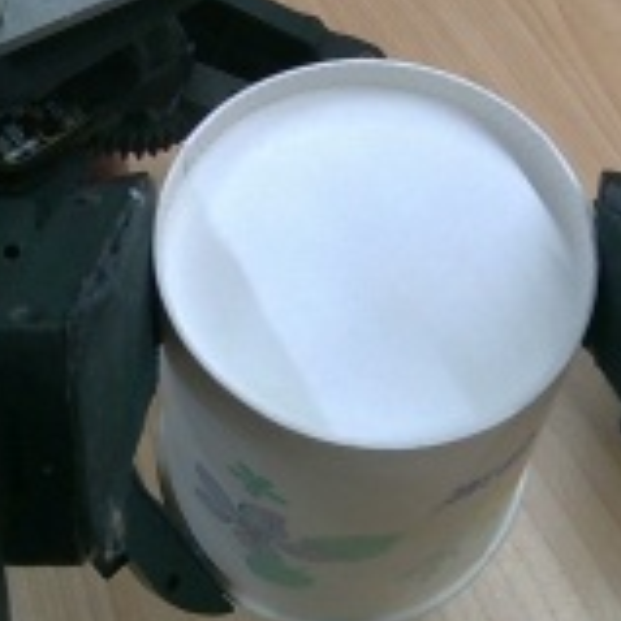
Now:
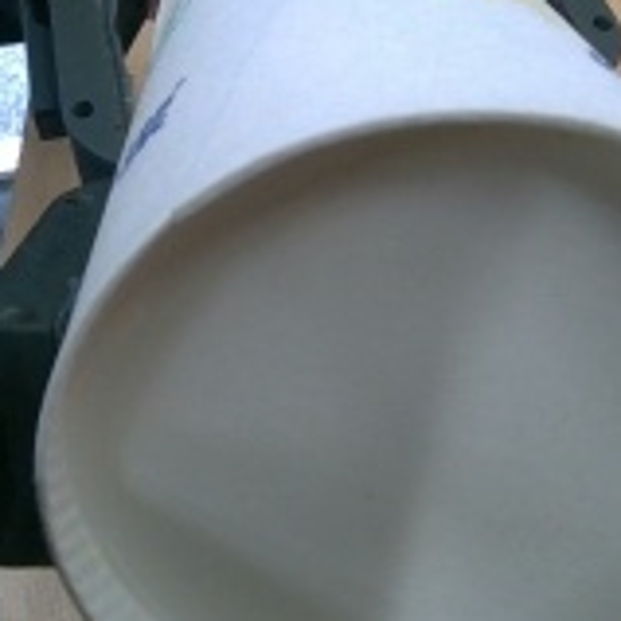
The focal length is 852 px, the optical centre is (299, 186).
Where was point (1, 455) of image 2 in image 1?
on the gripper
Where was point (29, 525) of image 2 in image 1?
on the gripper
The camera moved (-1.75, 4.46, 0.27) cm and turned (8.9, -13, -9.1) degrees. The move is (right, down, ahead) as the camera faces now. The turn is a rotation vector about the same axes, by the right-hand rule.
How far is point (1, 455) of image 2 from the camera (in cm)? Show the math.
In image 1: it moves with the camera, so can't triangulate
Depth by eye: about 7.2 cm
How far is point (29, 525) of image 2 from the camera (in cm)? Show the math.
In image 1: it moves with the camera, so can't triangulate
Depth by eye: about 7.3 cm
